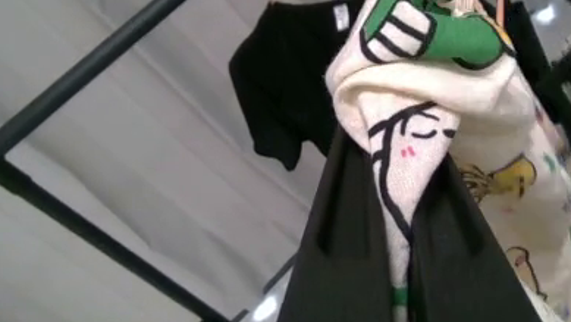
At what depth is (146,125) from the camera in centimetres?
141.3

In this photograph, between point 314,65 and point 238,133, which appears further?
point 238,133

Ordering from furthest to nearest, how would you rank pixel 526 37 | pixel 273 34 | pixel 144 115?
pixel 144 115 > pixel 526 37 > pixel 273 34

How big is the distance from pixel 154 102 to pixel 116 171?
226 millimetres

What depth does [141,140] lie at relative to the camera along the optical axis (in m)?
1.43

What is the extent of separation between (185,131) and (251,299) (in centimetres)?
66.0

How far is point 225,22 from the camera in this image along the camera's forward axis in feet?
4.49

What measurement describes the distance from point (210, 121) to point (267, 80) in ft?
2.65

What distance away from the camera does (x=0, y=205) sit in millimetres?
1319

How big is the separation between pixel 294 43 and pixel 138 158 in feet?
3.03

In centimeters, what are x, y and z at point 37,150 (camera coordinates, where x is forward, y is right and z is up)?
(130.1, -63.2, 3.0)

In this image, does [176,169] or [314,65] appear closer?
[314,65]

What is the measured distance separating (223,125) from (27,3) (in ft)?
1.99

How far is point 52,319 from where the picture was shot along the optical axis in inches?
59.81

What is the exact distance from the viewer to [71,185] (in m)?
1.37

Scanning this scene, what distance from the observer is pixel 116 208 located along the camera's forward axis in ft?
4.79

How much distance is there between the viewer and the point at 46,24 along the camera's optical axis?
119.2 centimetres

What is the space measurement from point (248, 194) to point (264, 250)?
0.773 feet

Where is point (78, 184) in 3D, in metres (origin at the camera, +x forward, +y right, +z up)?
(1.379, -0.559, -0.061)

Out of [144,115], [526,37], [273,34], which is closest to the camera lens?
[273,34]

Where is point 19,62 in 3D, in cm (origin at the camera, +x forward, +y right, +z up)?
(119.8, -63.1, 23.9)

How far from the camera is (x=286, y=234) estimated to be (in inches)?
69.26
